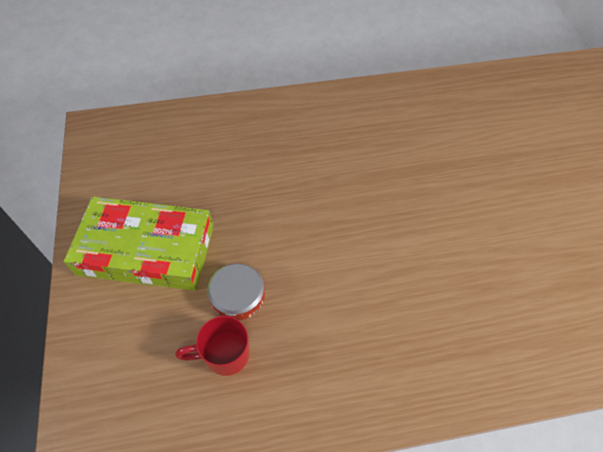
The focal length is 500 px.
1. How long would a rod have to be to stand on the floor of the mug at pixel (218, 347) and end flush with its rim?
Roughly 0.055 m
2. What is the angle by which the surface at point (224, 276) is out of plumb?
Roughly 90°
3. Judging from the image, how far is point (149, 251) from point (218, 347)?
Roughly 0.181 m
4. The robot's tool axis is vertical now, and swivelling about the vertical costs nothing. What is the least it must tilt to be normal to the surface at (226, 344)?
Roughly 0°
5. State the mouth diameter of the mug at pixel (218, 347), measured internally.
Roughly 0.068 m
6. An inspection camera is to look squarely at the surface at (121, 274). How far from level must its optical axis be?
Roughly 0°
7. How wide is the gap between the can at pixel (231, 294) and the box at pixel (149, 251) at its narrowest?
Roughly 0.024 m
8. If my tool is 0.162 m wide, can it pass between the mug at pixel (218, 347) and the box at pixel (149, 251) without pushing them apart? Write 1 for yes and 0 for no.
0
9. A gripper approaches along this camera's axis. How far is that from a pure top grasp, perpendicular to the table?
Roughly 32°
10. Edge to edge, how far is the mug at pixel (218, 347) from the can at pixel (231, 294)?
Roughly 0.015 m
